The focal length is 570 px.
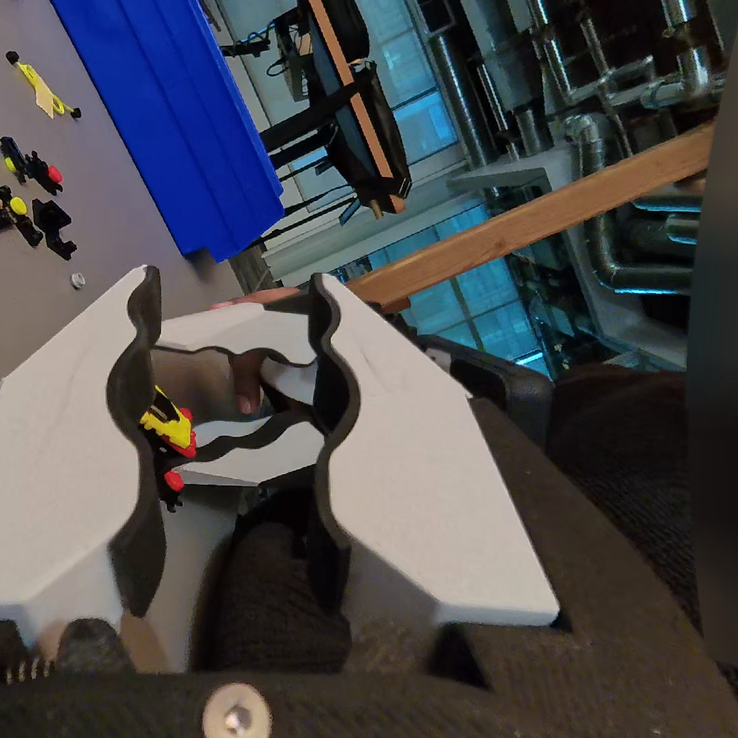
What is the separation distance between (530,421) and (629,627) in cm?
19.5

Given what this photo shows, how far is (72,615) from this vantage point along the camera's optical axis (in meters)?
0.06

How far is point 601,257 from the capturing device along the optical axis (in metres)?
4.15

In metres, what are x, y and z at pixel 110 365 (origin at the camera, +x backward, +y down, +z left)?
(-0.091, -0.001, 0.044)

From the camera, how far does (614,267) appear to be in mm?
4099

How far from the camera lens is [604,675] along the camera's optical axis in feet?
0.22

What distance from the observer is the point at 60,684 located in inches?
1.95

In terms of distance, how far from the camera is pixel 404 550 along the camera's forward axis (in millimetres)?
73

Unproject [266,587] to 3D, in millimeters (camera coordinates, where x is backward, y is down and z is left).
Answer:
(-273, 102, 51)

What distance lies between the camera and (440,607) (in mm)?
68

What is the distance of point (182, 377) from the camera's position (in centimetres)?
36.3

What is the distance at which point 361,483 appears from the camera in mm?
81

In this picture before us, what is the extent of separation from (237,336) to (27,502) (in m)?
0.19

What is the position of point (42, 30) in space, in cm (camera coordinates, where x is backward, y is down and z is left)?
(-35.5, -24.3, 23.2)
